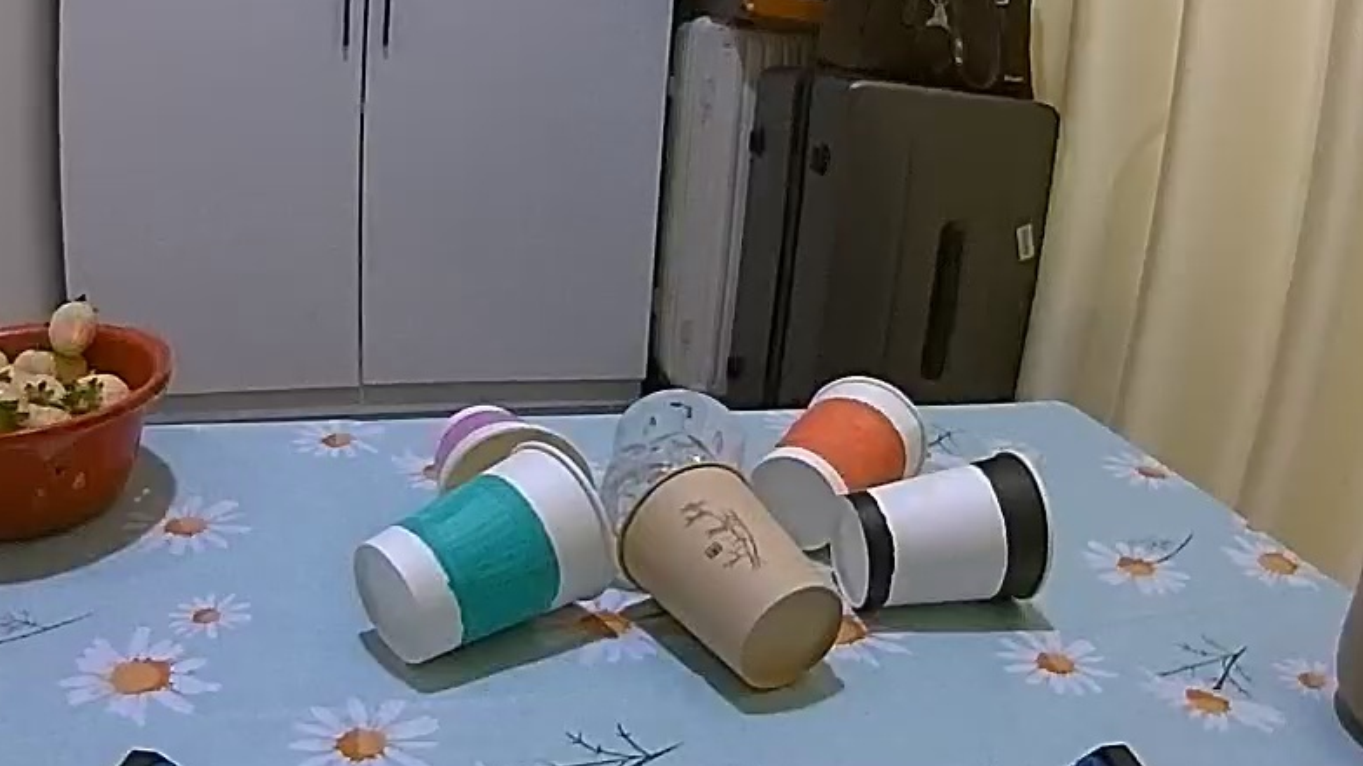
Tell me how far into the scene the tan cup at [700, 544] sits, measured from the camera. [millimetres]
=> about 442 millimetres
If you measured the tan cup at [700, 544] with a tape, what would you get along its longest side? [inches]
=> about 4.1 inches
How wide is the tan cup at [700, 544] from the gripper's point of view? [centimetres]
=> about 5.7 centimetres
